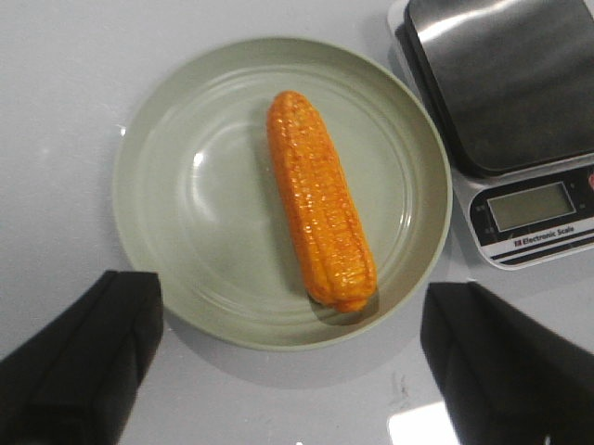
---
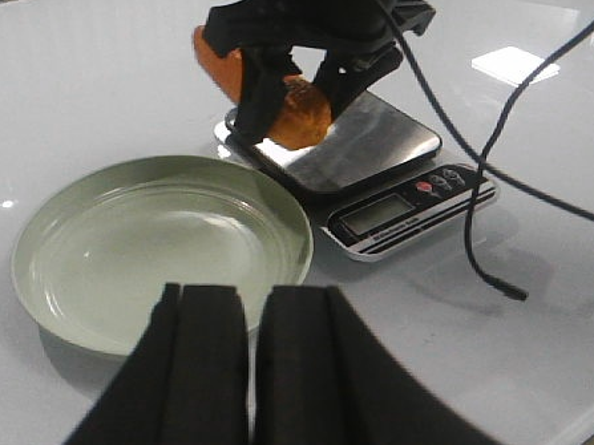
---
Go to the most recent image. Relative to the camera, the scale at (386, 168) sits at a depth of 493 mm.
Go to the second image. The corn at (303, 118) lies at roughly 396 mm from the camera.
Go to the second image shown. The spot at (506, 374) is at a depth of 404 mm.
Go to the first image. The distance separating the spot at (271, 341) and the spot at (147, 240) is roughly 90 mm.
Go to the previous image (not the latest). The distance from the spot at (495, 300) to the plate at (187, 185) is 216 mm.
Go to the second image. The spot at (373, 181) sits 489 mm from the camera.
